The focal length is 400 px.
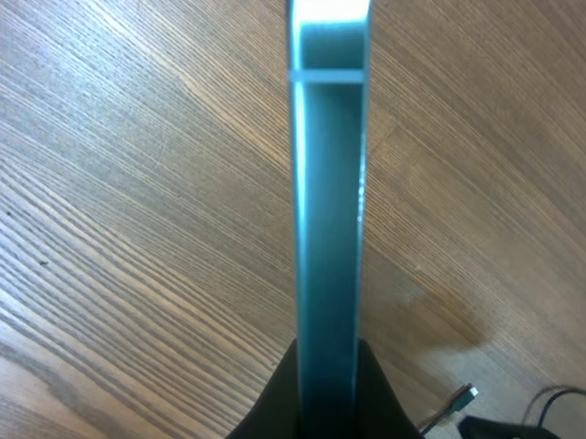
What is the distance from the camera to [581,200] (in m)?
0.395

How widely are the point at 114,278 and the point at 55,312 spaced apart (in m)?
0.050

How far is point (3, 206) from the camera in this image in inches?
12.36

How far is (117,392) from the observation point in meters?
0.338

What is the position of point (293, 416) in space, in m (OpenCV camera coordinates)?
(0.000, 0.032, 0.065)

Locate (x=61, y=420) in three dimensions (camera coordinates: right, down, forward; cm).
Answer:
(-18.4, 16.1, 33.3)

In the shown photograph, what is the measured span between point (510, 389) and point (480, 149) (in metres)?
0.258

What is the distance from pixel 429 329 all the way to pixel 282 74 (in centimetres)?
27.5

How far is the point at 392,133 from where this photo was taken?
14.05 inches

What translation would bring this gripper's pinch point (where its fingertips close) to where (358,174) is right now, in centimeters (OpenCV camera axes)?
(0.0, -4.0, -4.2)

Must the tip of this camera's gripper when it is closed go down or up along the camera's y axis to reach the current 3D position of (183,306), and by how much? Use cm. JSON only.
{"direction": "down", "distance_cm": 3.9}

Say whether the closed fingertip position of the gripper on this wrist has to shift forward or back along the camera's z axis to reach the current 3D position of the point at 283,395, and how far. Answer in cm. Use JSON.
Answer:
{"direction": "back", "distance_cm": 2.8}

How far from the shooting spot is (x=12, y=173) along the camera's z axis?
313 mm

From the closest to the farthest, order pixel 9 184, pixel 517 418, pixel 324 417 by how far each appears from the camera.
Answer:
1. pixel 324 417
2. pixel 9 184
3. pixel 517 418

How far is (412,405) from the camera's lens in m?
0.382

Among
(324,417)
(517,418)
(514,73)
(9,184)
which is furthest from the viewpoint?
(517,418)

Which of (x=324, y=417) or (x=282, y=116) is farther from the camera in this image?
(x=282, y=116)

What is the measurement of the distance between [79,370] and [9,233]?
11.9cm

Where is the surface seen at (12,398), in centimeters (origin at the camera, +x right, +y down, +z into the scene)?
(-21.6, 13.9, 32.6)

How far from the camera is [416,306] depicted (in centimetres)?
37.4

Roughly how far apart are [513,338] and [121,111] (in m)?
0.428

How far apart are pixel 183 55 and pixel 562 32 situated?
0.370 meters

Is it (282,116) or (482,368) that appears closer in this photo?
(282,116)

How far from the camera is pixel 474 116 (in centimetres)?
36.8

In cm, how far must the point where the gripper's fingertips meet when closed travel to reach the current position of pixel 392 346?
30.5

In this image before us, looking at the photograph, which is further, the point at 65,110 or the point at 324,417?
the point at 65,110

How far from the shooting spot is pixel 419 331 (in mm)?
377
